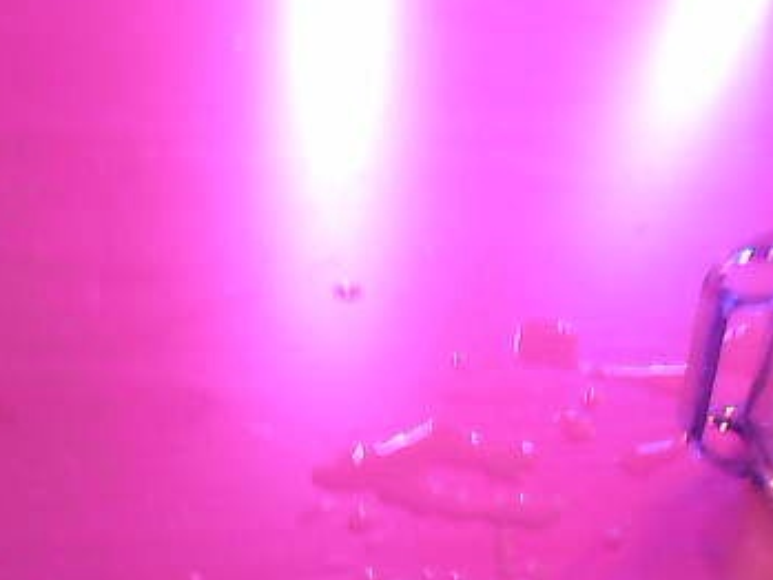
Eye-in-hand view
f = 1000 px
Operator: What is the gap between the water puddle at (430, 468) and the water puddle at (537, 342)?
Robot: 4.8 cm
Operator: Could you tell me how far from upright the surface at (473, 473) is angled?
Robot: 90°
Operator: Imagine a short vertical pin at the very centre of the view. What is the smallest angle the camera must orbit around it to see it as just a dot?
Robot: 53°
